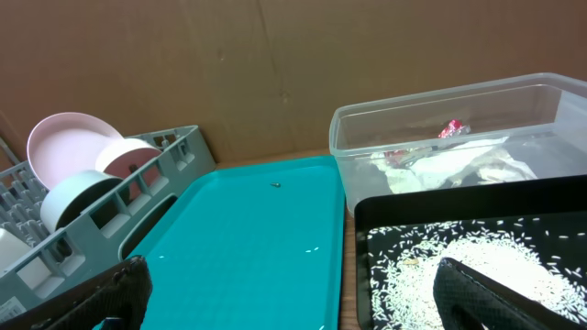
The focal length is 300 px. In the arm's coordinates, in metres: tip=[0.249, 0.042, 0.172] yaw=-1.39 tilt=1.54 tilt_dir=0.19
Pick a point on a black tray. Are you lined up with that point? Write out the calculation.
Black tray: at (547, 197)
Where the gripper would land if it went straight down: below the picture
Error right in the picture ≈ 0.248 m
Error up in the picture ≈ 0.204 m
Picture right, in the arm's axes = (cos(yaw), sin(yaw)) = (cos(-1.39), sin(-1.39)) = (0.180, -0.984)
Picture up, in the arm's axes = (-sin(yaw), cos(yaw)) = (0.984, 0.180)
Move = error right * picture right + error up * picture up = 0.248 * (0.180, -0.984) + 0.204 * (0.984, 0.180) = (0.245, -0.207) m
Goal = tip + move = (0.249, 0.042) + (0.245, -0.207) = (0.494, -0.165) m
Length of the move = sqrt(0.245^2 + (-0.207)^2) = 0.321 m
Lined up (within 0.02 m)? 0.321 >= 0.02, so no
